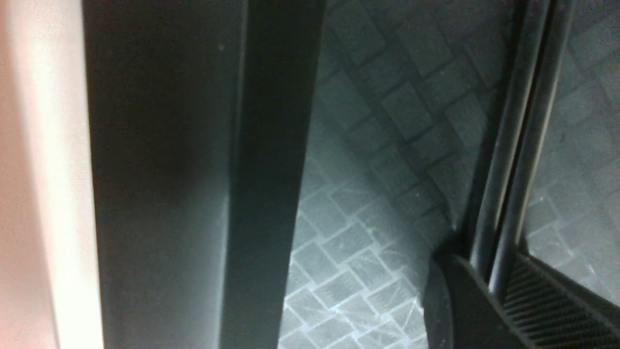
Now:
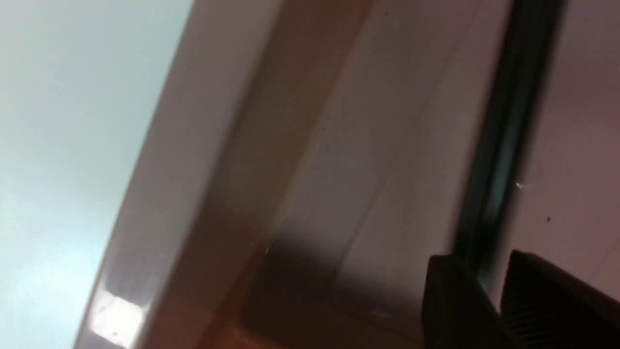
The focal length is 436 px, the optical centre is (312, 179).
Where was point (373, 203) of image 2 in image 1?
out of view
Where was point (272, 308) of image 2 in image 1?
out of view
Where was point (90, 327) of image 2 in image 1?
out of view
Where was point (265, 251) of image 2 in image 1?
out of view
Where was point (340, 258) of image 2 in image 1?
out of view
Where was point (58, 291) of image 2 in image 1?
out of view
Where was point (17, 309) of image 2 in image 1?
out of view
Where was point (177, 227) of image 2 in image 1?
out of view
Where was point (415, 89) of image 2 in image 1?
out of view
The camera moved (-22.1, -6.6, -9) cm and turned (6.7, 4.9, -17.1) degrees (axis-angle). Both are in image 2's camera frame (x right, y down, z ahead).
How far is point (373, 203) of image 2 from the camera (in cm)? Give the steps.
Match in image 1: out of view, so can't triangulate
Depth by eye ~ 18.2 cm
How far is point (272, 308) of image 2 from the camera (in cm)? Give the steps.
Match in image 1: out of view, so can't triangulate
Depth by eye ~ 19.8 cm
